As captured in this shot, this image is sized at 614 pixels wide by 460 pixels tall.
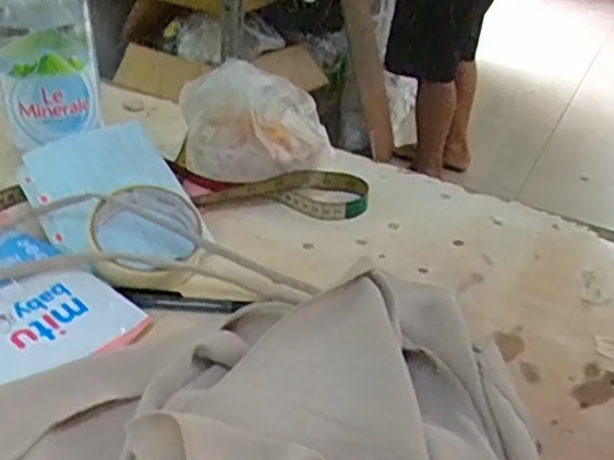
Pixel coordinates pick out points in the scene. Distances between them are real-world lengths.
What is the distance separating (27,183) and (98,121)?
0.089 metres

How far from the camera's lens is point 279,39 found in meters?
1.749

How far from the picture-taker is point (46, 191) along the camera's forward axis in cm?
54.3

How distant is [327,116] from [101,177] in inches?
69.73

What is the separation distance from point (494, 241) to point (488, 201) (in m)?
0.054

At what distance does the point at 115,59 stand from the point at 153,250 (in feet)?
5.416

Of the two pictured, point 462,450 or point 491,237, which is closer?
point 462,450

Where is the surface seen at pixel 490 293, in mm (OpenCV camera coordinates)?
(138, 48, 513)

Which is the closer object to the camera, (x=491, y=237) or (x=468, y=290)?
(x=468, y=290)

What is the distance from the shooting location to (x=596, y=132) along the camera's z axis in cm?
243.6

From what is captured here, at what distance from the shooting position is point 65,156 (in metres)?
0.572

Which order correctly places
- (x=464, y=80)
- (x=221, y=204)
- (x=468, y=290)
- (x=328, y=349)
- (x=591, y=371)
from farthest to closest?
(x=464, y=80), (x=221, y=204), (x=468, y=290), (x=591, y=371), (x=328, y=349)

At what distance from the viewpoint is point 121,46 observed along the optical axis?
6.512ft

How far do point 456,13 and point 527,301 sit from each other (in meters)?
1.335

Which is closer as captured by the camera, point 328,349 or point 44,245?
point 328,349

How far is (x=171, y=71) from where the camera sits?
1764 mm

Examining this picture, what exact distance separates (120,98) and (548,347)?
55.1 cm

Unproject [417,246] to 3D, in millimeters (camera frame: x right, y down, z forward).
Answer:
(92, 14, 569)

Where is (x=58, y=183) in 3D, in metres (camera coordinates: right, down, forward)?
(-0.202, -0.038, 0.549)

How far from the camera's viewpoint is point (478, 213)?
61.1cm

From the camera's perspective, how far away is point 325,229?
0.582 metres

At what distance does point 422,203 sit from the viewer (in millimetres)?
625

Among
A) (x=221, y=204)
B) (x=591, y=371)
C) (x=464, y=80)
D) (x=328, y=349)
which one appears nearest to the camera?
(x=328, y=349)
